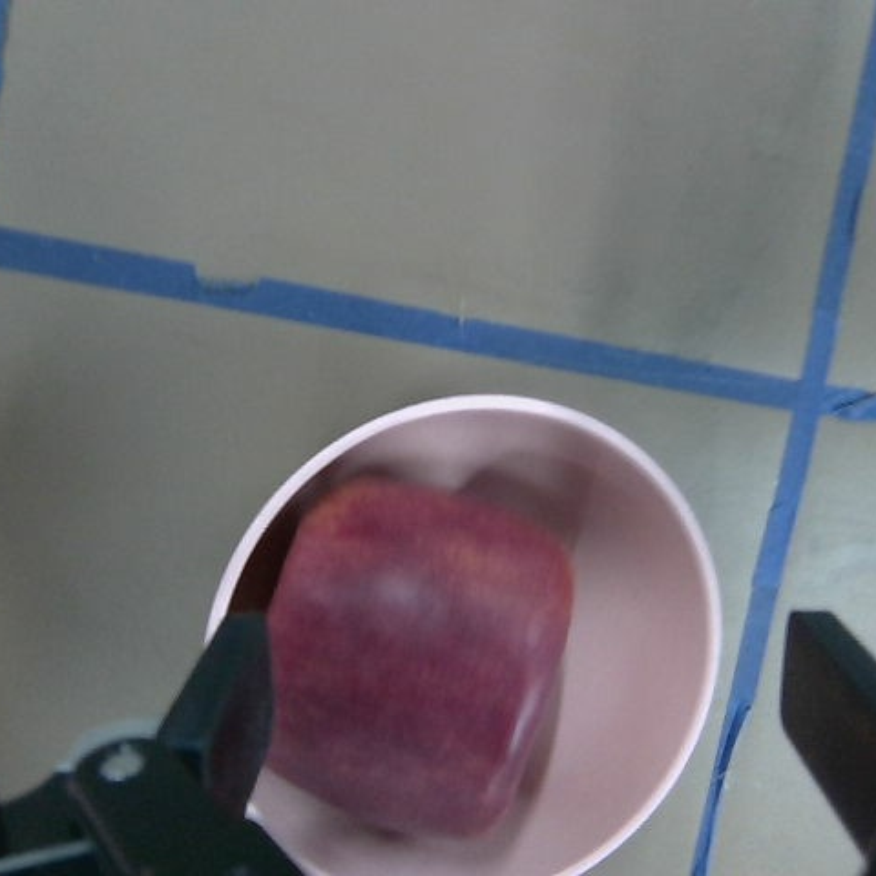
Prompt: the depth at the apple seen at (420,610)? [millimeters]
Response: 191mm

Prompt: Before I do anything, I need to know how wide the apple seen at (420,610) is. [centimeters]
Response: 6.7cm

